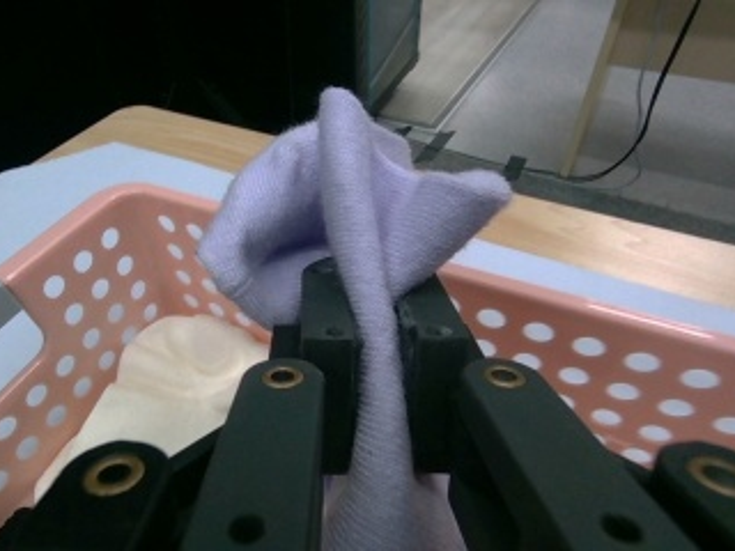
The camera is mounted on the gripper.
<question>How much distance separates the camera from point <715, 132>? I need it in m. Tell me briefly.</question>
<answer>1.656m from the camera.</answer>
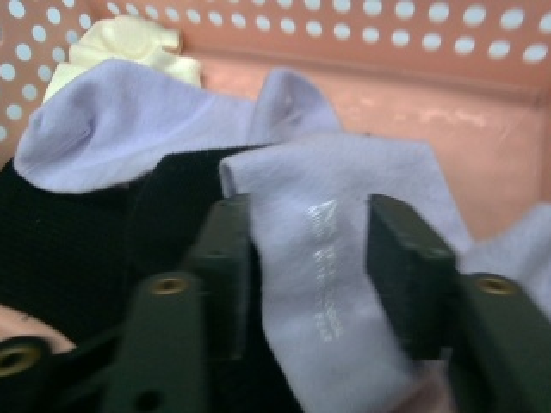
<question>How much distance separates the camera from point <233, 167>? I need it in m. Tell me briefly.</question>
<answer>0.125m from the camera.</answer>
